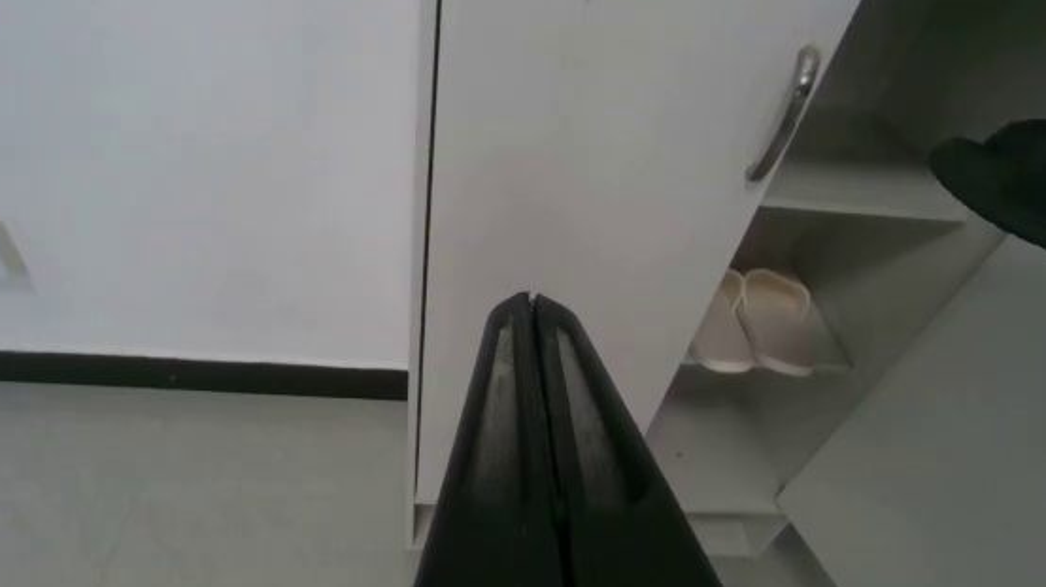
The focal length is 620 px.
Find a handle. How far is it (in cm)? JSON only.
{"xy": [809, 53], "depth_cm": 35.9}
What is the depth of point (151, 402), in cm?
94.8
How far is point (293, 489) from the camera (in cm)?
88.0
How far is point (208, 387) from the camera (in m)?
0.962
